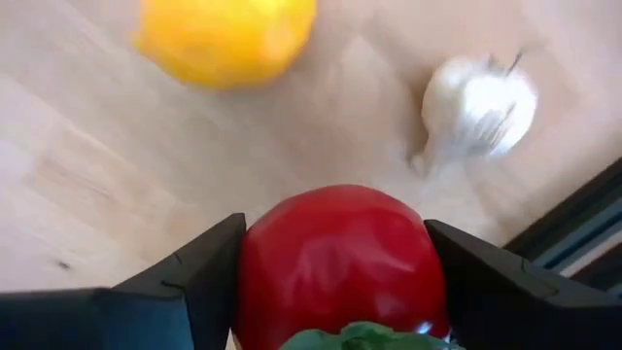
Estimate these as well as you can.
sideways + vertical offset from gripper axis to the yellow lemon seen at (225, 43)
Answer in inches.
Shift 1.6in left and 2.4in up.
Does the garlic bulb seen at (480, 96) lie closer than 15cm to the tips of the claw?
Yes
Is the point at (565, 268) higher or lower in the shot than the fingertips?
The point at (565, 268) is lower in the shot.
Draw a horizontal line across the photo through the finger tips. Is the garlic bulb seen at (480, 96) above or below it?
In the photo, the garlic bulb seen at (480, 96) is above the finger tips.
